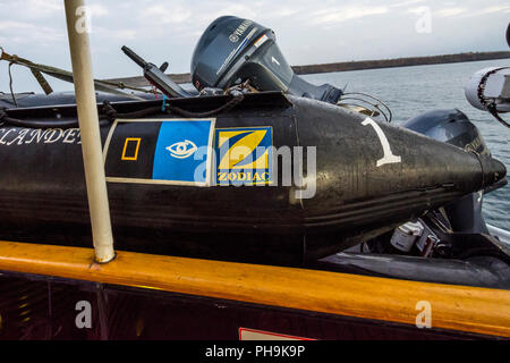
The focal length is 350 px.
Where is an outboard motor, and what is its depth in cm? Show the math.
Position in the image: (248, 61)
Edges: (198, 42), (340, 94)
Apparent size = √((340 − 198)² + (94 − 42)²) = 151 px
True size ≈ 75.0 cm
Distance = focal length × true size ÷ apparent size = 350 × 75.0 ÷ 151 = 173.8 cm
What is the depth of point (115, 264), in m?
0.77
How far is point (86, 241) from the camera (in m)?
0.92
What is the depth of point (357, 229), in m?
0.88
